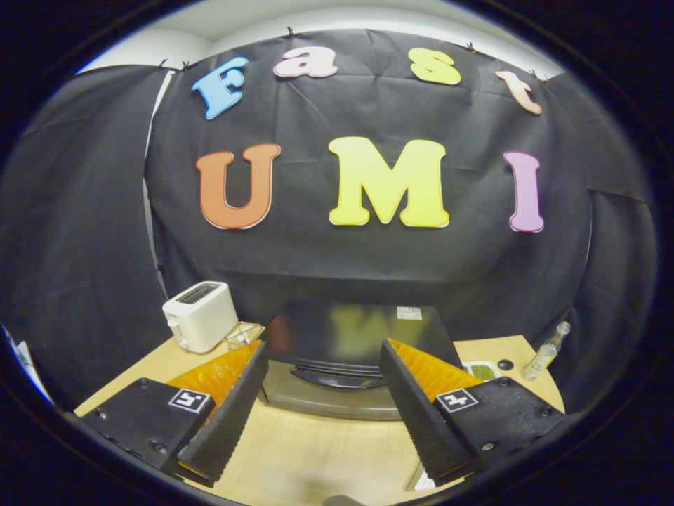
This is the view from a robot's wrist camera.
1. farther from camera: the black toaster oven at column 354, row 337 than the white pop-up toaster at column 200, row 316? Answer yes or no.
No.
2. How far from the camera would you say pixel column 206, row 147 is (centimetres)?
I'd estimate 63.1 cm.
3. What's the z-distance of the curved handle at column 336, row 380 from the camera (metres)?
Somewhere near 0.255 m.
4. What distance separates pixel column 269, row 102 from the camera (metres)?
Its depth is about 0.579 m.
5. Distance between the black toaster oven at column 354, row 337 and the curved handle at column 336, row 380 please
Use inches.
Just about 4.1 in.
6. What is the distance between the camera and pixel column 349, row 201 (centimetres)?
Looks like 63.6 cm.
